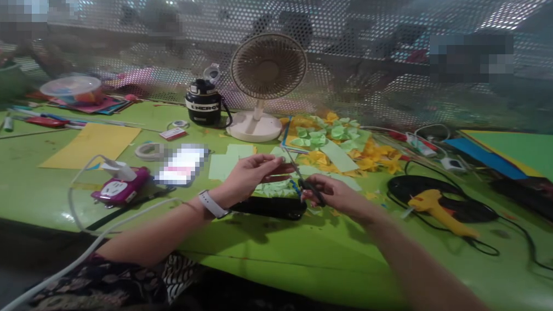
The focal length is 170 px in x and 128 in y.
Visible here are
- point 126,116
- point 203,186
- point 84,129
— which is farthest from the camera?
point 126,116

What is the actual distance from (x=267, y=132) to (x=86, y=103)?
683 mm

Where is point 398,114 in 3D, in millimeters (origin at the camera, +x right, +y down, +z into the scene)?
(528, -239, 864)

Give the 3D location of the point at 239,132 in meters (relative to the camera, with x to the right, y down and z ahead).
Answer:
(-0.117, -0.098, 0.528)

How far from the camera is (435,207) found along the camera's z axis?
0.429 m

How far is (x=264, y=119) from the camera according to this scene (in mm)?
593

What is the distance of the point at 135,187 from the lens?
0.994 ft

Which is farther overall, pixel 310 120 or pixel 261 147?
pixel 310 120

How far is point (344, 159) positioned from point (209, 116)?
44.1 centimetres

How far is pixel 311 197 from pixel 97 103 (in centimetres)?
83.8

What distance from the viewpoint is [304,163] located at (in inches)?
20.13

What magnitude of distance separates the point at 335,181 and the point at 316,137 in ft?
0.935

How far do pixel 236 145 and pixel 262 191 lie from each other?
204mm

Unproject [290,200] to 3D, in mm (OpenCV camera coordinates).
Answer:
(29, 133, 393)

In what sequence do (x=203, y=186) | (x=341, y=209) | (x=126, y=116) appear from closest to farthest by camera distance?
(x=341, y=209)
(x=203, y=186)
(x=126, y=116)

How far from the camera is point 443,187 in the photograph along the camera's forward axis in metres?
0.531

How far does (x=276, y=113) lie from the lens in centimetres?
69.0

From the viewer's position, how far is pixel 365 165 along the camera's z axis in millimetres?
536

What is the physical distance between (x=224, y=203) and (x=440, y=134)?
888 mm

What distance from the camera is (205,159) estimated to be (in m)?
0.436

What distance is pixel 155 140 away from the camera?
0.449 m

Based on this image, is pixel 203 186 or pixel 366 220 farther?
pixel 203 186
